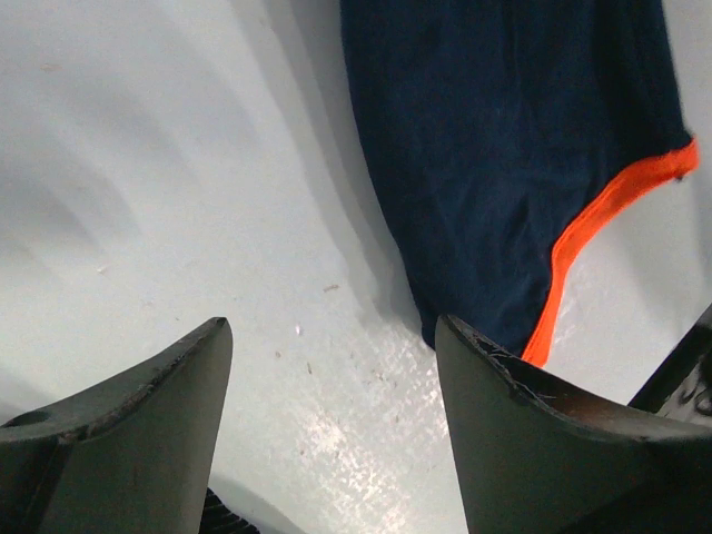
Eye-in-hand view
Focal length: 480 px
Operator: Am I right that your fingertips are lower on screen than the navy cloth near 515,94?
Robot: Yes
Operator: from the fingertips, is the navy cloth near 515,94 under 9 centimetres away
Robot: No
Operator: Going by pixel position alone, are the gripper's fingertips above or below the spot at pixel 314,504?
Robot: Above
